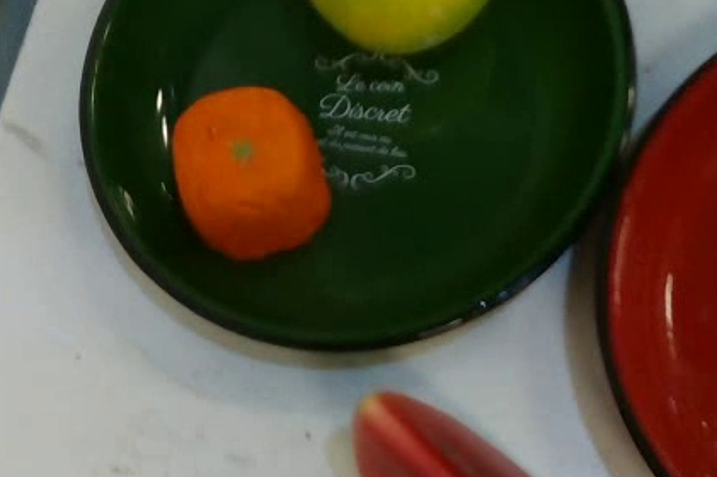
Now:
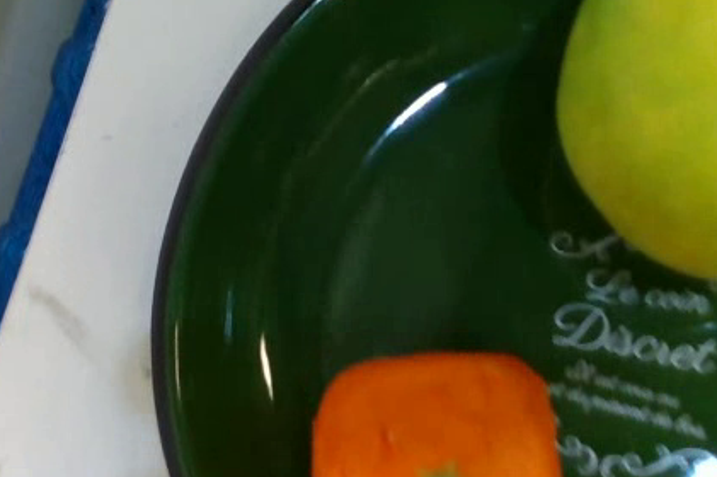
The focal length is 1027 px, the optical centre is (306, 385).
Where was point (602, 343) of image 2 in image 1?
[346, 113]
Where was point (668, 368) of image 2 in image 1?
[383, 122]
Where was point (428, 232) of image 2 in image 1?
[244, 65]
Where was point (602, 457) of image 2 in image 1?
[351, 176]
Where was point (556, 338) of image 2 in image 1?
[321, 114]
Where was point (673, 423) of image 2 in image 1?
[389, 152]
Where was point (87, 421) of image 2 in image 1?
[43, 196]
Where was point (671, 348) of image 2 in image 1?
[385, 111]
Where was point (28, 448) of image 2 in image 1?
[6, 216]
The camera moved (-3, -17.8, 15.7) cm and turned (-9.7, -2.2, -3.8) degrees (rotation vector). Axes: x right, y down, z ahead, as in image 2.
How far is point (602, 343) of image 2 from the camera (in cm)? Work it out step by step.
In image 1: (346, 113)
Lens distortion: small
Without the rotation = (346, 113) rotated by (9.7, 2.2, 3.8) degrees = (415, -80)
Parallax in y = -80 - 343 = -423 px
Pixels from centre = -80 - 385 = -465 px
Depth = (focal length * move down - pixels from centre * move ahead) / parallax = (1027 * (-17.8) - (-465) * 15.7) / (-423) = (-18280.6 - (-7300.5)) / (-423) = -10980.1 / (-423) = 26.0 cm
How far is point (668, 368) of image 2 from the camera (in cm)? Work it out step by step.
In image 1: (383, 122)
Lens distortion: small
Without the rotation = (383, 122) rotated by (9.7, 2.2, 3.8) degrees = (453, -67)
Parallax in y = -67 - 368 = -435 px
Pixels from centre = -67 - 385 = -452 px
Depth = (focal length * move down - pixels from centre * move ahead) / parallax = (1027 * (-17.8) - (-452) * 15.7) / (-435) = (-18280.6 - (-7096.4)) / (-435) = -11184.2 / (-435) = 25.7 cm
